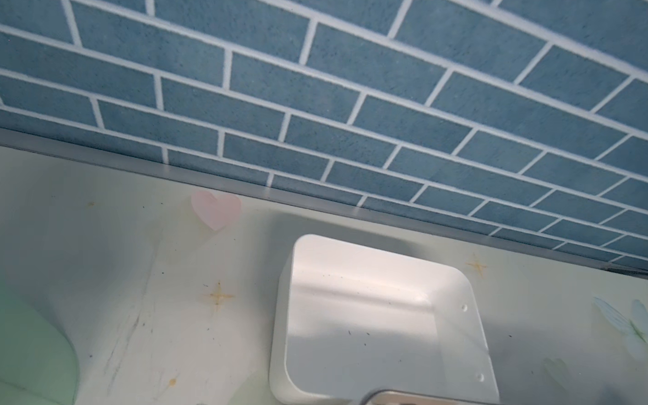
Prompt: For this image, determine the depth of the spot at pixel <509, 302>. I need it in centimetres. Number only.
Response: 40.3

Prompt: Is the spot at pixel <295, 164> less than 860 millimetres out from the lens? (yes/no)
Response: yes

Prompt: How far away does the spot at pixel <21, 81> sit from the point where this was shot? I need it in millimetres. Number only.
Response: 282

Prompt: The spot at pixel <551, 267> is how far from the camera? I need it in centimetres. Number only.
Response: 47.3

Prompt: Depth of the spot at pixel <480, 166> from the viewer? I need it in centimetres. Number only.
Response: 38.1

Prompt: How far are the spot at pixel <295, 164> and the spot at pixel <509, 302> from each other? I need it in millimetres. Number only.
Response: 319

